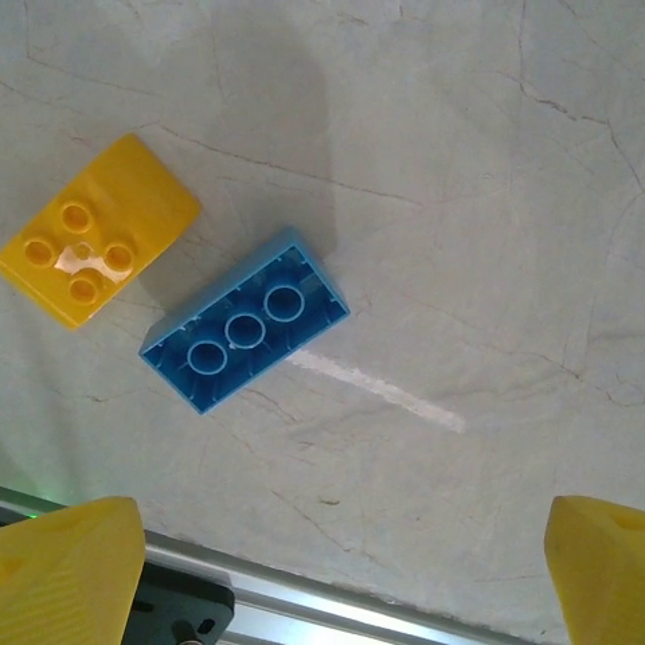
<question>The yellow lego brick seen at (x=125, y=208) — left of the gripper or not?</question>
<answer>yes</answer>
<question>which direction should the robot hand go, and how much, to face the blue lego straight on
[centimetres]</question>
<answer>2.1 cm left and 0.3 cm up</answer>
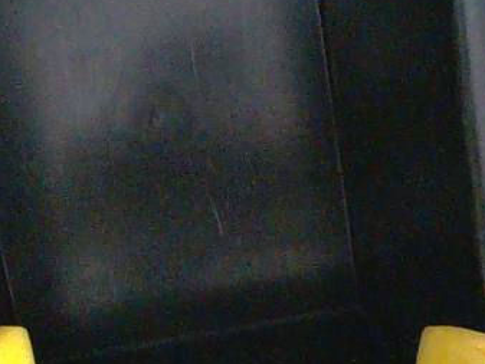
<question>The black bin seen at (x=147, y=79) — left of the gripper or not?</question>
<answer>yes</answer>
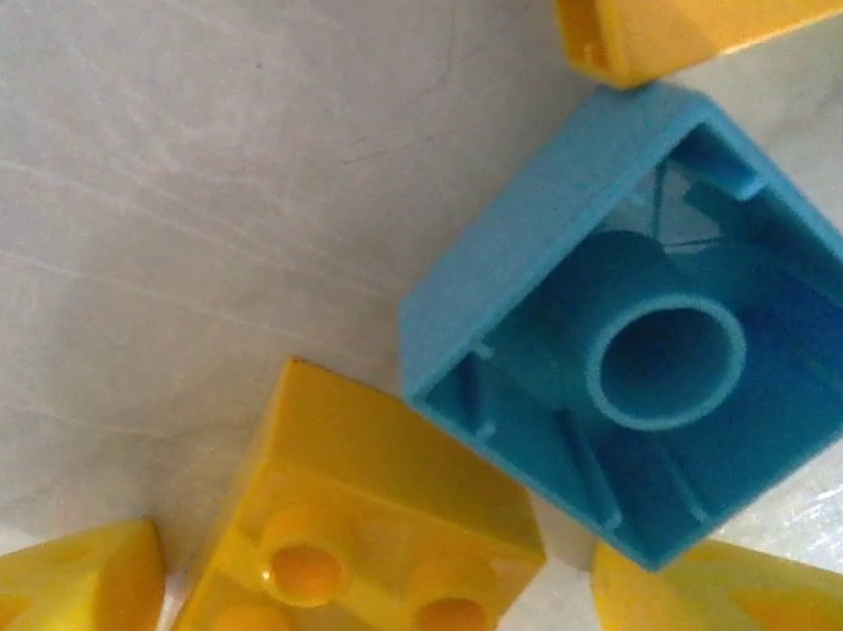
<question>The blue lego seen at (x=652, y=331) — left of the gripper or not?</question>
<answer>no</answer>
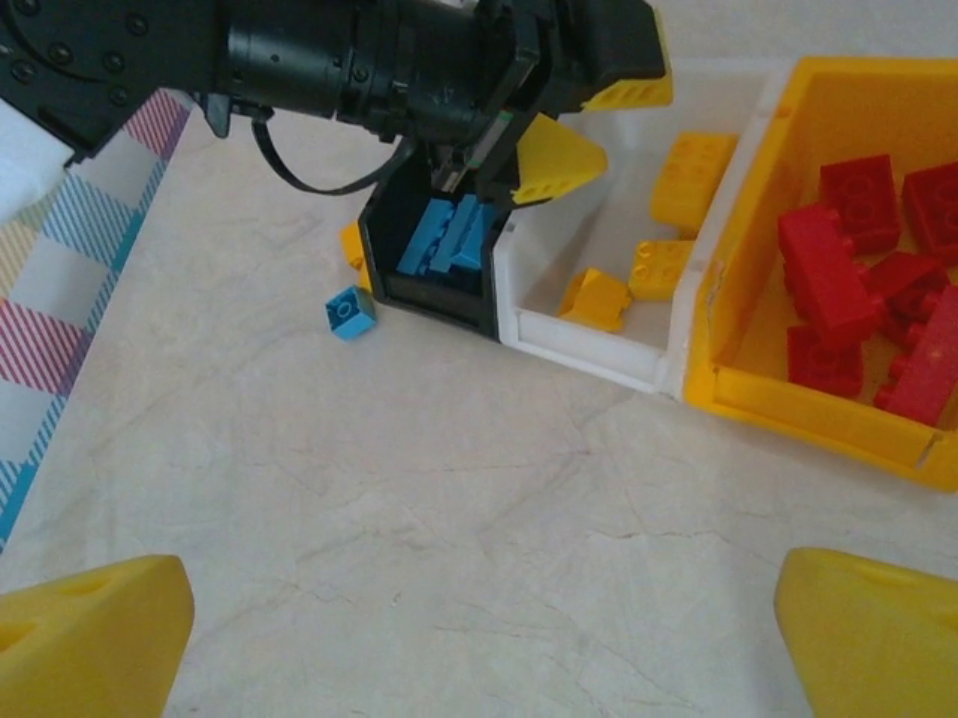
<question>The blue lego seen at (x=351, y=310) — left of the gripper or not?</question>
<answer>yes</answer>
